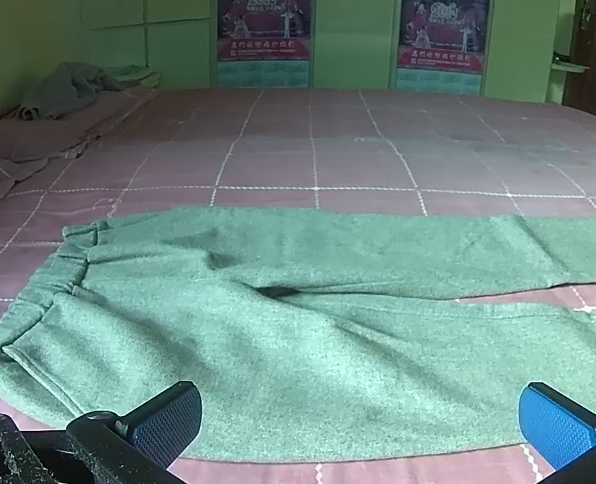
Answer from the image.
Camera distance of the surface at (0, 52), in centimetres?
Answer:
Its depth is about 119.4 cm.
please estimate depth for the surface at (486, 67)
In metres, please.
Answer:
Maybe 2.002 m.
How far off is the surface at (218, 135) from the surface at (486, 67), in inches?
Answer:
Estimated: 60.8 in.
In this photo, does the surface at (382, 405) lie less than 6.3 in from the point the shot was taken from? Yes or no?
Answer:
No.
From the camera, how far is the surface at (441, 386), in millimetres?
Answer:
It's about 367 mm away.
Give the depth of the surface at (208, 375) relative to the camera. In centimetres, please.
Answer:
Estimated at 37.7 cm.
